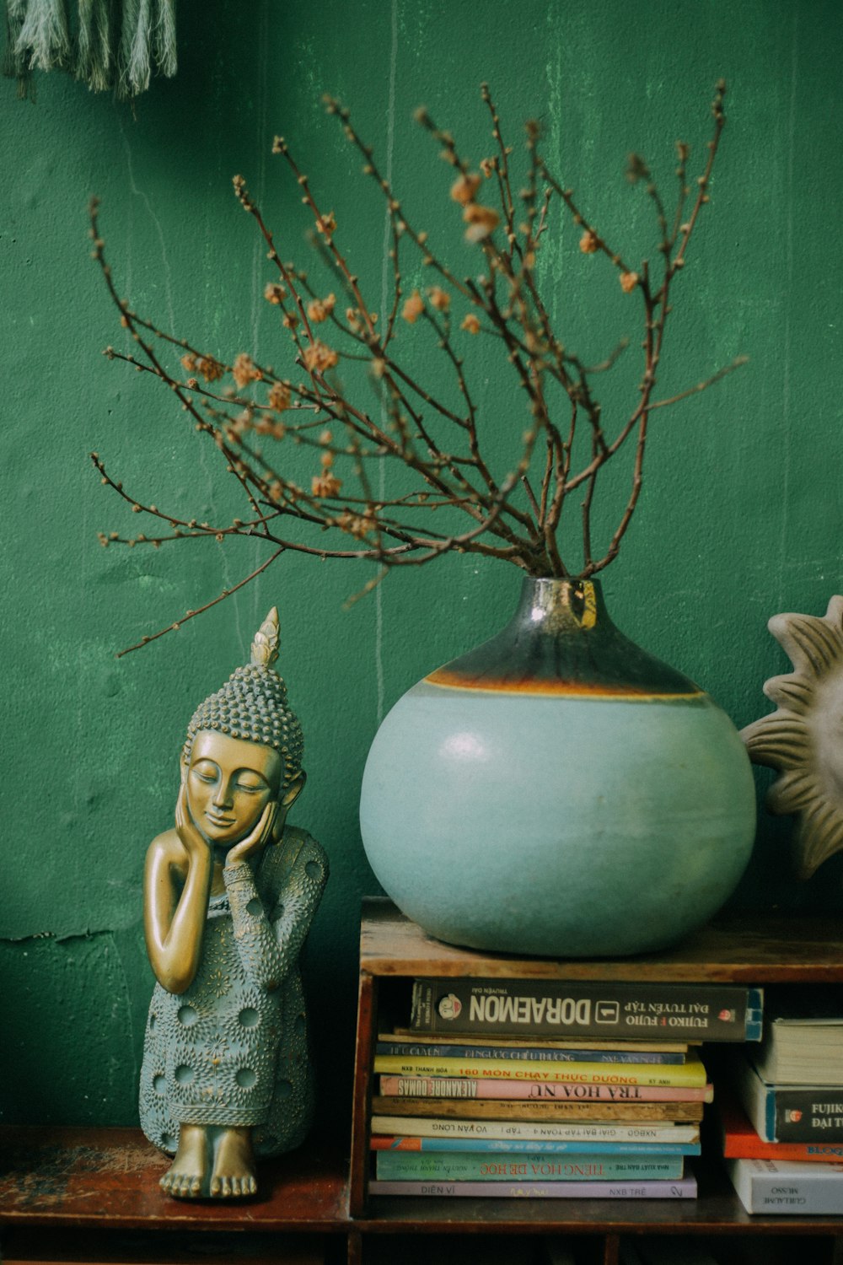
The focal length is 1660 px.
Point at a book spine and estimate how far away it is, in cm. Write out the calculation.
Position in the image: (587, 1009)
Endpoints: (414, 1004), (759, 1014)
Size in the image = sqrt((759 - 414)^2 + (1014 - 1004)^2) = 345 px
Physical size ≈ 21.3 cm
Distance = focal length * physical size / size in the image = 1660 * 21.3 / 345 = 102.5 cm
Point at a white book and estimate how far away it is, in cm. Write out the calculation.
Position in the image: (534, 1131)
Endpoints: (372, 1126), (698, 1133)
Size in the image = sqrt((698 - 372)^2 + (1133 - 1126)^2) = 326 px
Physical size ≈ 20.2 cm
Distance = focal length * physical size / size in the image = 1660 * 20.2 / 326 = 102.9 cm
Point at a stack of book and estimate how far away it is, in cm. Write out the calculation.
Position in the image: (547, 1085)
Endpoints: (373, 1116), (759, 1032)
Size in the image = sqrt((759 - 373)^2 + (1116 - 1032)^2) = 395 px
Physical size ≈ 24.5 cm
Distance = focal length * physical size / size in the image = 1660 * 24.5 / 395 = 103.0 cm
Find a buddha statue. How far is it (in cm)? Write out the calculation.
Position in the image: (232, 941)
Endpoints: (217, 1194), (272, 612)
Size in the image = sqrt((272 - 217)^2 + (1194 - 612)^2) = 585 px
Physical size ≈ 37.5 cm
Distance = focal length * physical size / size in the image = 1660 * 37.5 / 585 = 106.4 cm
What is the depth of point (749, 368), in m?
1.193
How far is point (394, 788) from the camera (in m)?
1.009
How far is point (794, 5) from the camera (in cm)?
118.8
